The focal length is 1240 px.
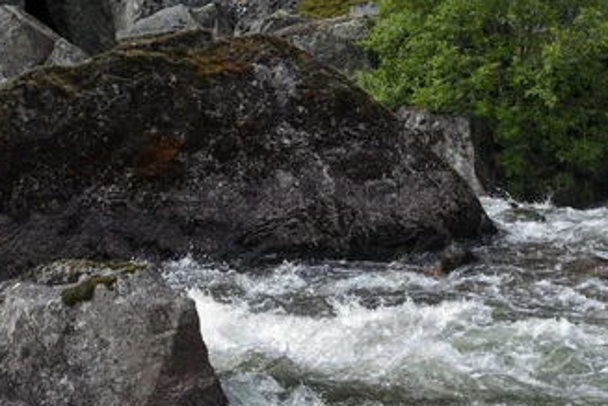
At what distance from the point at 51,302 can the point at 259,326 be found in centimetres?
399

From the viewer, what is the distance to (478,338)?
13673 mm

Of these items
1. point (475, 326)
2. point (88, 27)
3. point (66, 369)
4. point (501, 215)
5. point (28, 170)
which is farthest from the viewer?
point (88, 27)

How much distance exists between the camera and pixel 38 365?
10.6 metres

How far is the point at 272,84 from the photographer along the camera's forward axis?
732 inches

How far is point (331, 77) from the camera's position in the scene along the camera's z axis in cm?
1898

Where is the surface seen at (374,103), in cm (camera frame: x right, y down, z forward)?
(107, -150, 1888)

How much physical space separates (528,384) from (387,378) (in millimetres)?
1405

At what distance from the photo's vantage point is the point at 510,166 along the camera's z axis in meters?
23.8

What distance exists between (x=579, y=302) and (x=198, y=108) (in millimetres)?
6292

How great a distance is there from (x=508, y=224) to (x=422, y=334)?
7.11 m

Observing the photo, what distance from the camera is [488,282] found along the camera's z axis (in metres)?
16.6

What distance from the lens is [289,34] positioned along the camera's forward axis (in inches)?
1130

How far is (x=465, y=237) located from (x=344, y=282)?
2.92 m

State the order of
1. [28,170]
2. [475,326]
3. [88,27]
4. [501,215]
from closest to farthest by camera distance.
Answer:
[475,326] → [28,170] → [501,215] → [88,27]

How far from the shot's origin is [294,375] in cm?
1270

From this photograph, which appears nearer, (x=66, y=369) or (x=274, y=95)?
(x=66, y=369)

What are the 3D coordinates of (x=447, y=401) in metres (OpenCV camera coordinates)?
(1.36, 1.88, 11.69)

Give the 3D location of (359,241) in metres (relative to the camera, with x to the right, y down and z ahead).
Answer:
(0.81, 0.56, 18.08)

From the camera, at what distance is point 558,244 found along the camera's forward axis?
19.0m

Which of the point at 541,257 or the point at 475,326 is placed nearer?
the point at 475,326

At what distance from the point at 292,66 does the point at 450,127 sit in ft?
19.3
